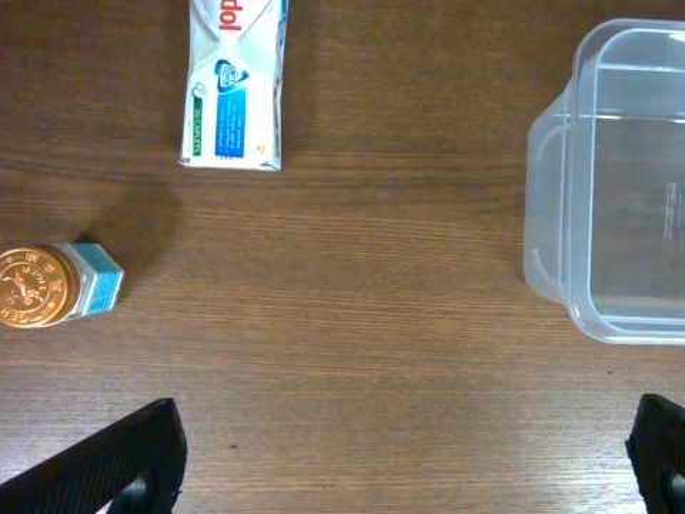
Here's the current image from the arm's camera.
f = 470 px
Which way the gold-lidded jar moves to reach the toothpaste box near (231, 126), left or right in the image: right.
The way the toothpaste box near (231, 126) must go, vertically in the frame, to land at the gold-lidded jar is down.
